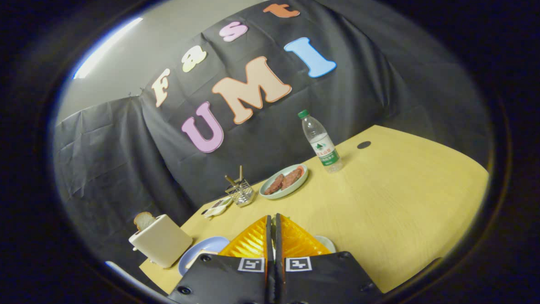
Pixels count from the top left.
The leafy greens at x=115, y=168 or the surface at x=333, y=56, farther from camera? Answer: I can't tell, because I don't see any leafy greens.
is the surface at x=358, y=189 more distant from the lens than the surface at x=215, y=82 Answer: no
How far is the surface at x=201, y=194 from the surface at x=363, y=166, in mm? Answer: It's about 1064 millimetres.
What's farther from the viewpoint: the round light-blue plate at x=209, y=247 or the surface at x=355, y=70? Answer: It would be the surface at x=355, y=70.
